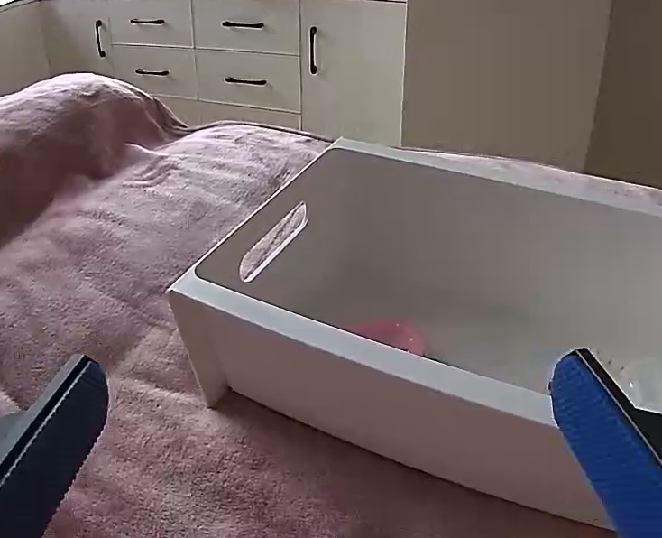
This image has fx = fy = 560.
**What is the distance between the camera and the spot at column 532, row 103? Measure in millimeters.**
976

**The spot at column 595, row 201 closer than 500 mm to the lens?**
Yes

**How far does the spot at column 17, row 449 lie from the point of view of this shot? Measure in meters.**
0.078

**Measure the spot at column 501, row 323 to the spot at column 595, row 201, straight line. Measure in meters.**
0.113

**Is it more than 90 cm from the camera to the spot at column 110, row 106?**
No

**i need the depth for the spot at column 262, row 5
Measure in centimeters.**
140.5

